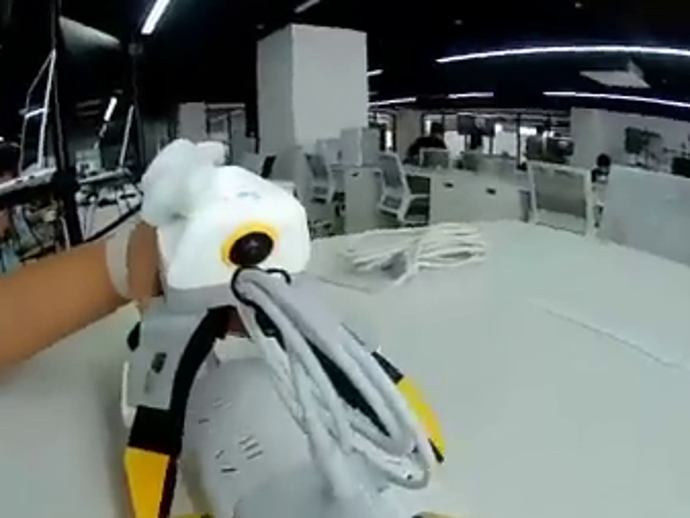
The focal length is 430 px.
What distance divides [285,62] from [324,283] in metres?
4.961

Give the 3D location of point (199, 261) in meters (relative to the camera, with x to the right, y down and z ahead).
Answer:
(-0.068, 0.000, 0.198)

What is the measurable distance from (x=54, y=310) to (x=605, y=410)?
41.7 centimetres

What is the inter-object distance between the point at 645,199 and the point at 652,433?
1.035 m

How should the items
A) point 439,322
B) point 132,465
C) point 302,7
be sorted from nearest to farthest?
point 132,465 < point 439,322 < point 302,7

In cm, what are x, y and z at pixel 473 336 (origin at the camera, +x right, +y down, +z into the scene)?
(12.0, 6.9, 38.4)

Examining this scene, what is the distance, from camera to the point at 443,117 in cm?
529.6

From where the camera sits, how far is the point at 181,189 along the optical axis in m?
0.201

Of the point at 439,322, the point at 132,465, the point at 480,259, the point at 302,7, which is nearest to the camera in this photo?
the point at 132,465

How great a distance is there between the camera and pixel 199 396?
23.7 cm

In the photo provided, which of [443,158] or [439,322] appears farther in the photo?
[443,158]

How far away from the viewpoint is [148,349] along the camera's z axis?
20.1 cm

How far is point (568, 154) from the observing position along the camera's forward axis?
15.049 feet

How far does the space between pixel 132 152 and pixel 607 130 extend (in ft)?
15.737

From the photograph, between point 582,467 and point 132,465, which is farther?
point 582,467

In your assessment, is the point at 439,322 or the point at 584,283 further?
the point at 584,283

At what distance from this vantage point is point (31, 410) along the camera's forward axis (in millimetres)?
250

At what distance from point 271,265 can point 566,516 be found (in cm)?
20.0

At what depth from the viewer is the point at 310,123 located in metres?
4.934

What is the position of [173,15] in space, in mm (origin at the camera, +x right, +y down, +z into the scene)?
(-1888, -2957, 4222)

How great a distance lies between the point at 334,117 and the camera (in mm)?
5056

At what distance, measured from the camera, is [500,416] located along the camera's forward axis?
0.258m

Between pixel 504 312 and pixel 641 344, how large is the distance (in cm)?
15.7
